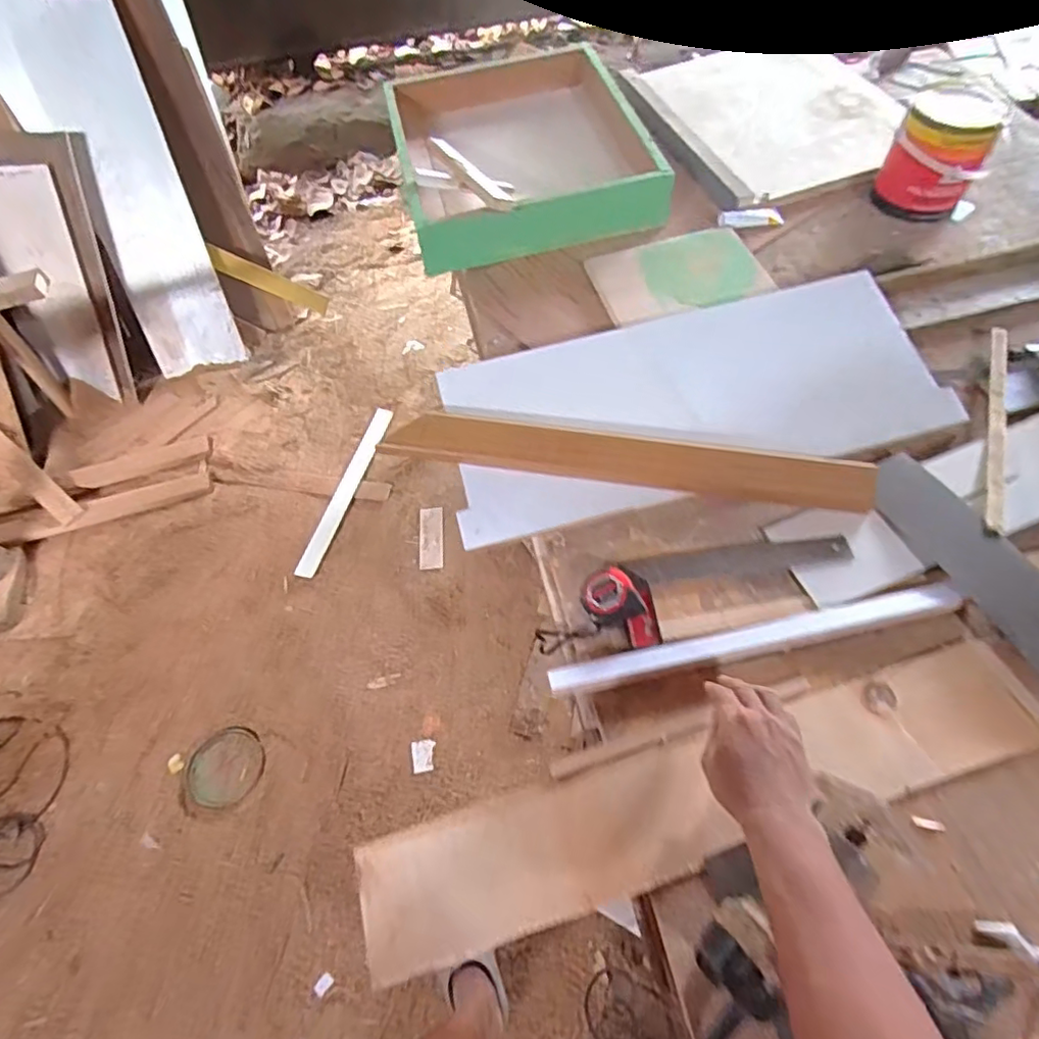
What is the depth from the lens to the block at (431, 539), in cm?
170.6
